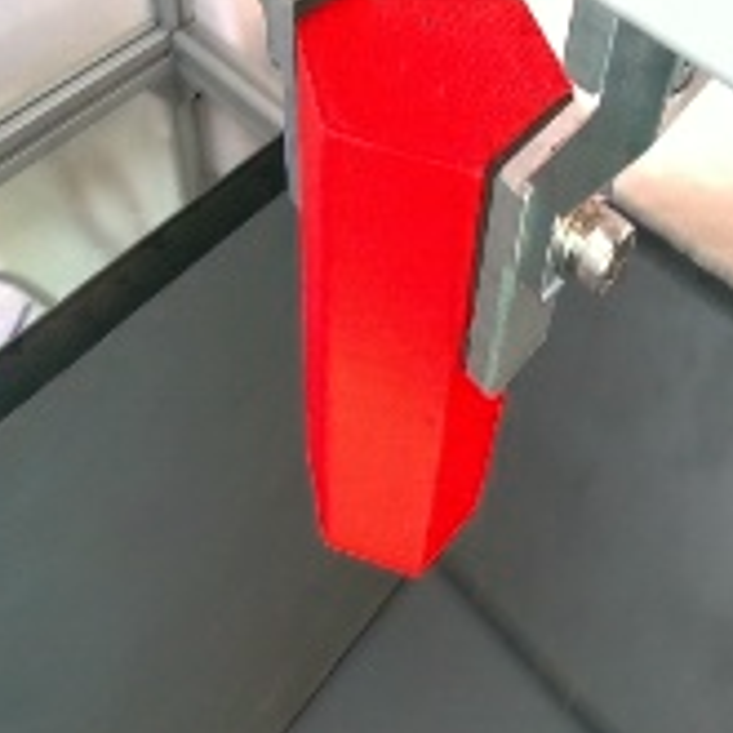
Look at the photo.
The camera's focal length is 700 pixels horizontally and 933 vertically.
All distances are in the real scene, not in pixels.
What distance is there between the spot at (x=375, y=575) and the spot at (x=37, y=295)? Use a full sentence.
Going straight from the spot at (x=375, y=575) to the spot at (x=37, y=295) covers 0.352 meters.
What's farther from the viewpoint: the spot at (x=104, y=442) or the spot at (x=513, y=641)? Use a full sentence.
Comparing how far the spot at (x=104, y=442) and the spot at (x=513, y=641) are from the camera, the farther is the spot at (x=513, y=641).
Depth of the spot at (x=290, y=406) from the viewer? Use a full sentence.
Relative to the camera, the spot at (x=290, y=406) sits at a depth of 0.427 meters.
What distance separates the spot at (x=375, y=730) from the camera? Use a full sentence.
The estimated depth of the spot at (x=375, y=730) from the camera is 0.430 meters.
